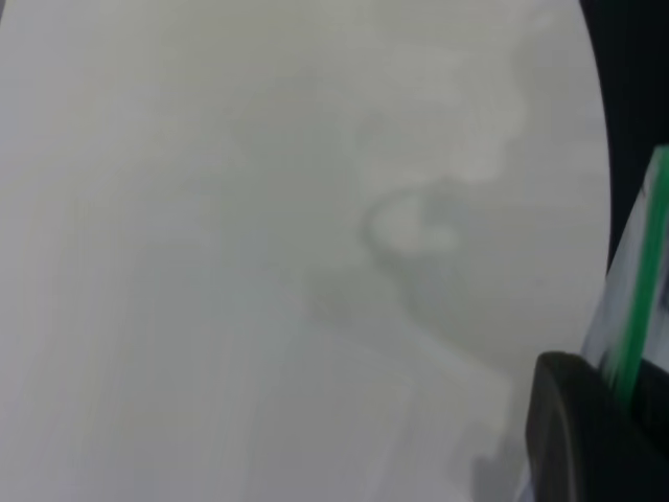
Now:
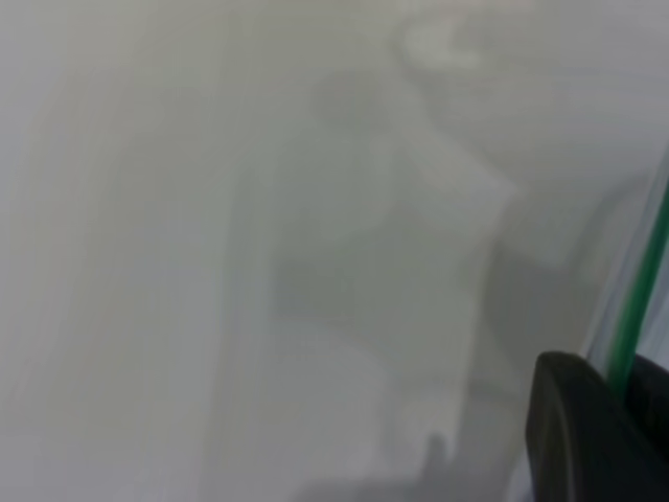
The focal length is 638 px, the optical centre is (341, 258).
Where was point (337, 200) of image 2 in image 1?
[312, 420]
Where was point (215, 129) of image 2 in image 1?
[188, 351]
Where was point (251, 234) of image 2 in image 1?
[229, 467]
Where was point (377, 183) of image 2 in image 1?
[351, 397]
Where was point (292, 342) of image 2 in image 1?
out of view
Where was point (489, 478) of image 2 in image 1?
out of view
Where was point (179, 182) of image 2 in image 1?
[156, 413]
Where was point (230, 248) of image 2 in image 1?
[209, 484]
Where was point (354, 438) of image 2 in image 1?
out of view
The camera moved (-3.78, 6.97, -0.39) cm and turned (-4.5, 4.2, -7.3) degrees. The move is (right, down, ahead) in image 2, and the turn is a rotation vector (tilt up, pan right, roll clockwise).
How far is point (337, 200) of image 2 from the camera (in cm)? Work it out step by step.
In image 1: (312, 420)
Lens distortion: small
Without the rotation = (312, 420) rotated by (4.5, -4.2, 7.3) degrees = (249, 361)
Disparity in y = 361 − 200 = 161 px
Pixels from centre = 361 − 258 = 103 px
Depth = (focal length × move down − pixels from centre × move ahead) / disparity = (638 × 6.97 − 103 × (-0.39)) / 161 = (4446.86 − (-40.17)) / 161 = 4487.03 / 161 = 27.9 cm
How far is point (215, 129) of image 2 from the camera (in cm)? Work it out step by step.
In image 1: (188, 351)
Lens distortion: small
Without the rotation = (188, 351) rotated by (4.5, -4.2, 7.3) degrees = (131, 278)
Disparity in y = 278 − 129 = 149 px
Pixels from centre = 278 − 258 = 20 px
Depth = (focal length × move down − pixels from centre × move ahead) / disparity = (638 × 6.97 − 20 × (-0.39)) / 149 = (4446.86 − (-7.8)) / 149 = 4454.66 / 149 = 29.9 cm
